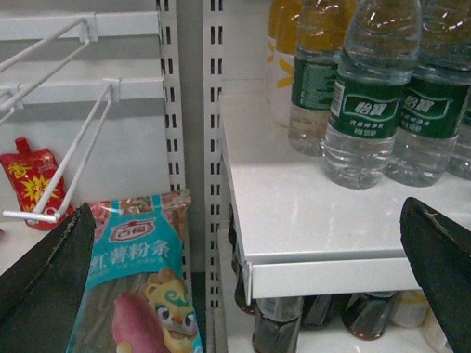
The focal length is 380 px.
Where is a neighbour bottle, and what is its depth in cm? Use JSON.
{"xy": [380, 53], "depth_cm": 31.9}
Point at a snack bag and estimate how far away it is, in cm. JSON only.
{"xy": [136, 308], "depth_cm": 48.1}
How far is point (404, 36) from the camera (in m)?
0.31
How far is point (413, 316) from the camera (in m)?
0.54
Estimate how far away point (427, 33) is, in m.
0.33
